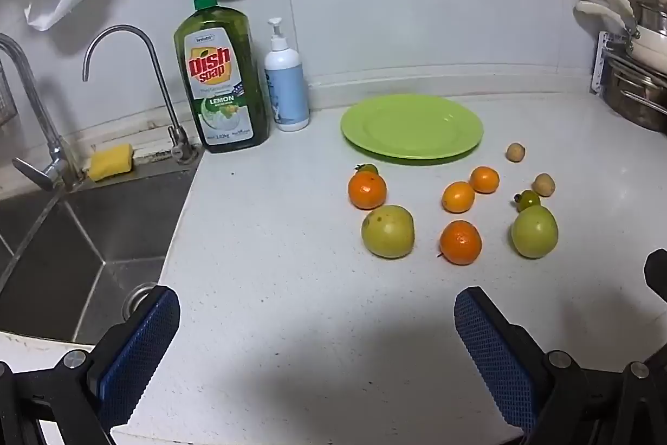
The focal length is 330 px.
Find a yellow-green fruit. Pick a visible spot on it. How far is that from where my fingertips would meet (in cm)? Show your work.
Where the fingertips would meet: at (316, 280), depth ≈ 13.1 cm
Yellow-green fruit: at (388, 228), depth ≈ 28.7 cm
Ahead = object depth − fingertip depth = 28.7 − 13.1 = 15.6 cm
Right of the fingertips ≈ 6.3 cm
Down from the fingertips ≈ -0.4 cm
Distance = √(ahead² + right² + down²) = √(15.6² + 6.3² + (-0.4)²) = 16.8 cm
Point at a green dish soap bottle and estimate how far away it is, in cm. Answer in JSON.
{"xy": [213, 42], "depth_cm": 41.1}
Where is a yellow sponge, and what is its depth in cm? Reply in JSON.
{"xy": [108, 162], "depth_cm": 54.0}
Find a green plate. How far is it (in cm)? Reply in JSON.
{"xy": [421, 128], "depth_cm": 49.8}
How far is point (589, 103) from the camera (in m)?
0.56
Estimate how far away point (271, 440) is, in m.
0.18
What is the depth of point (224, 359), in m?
0.24
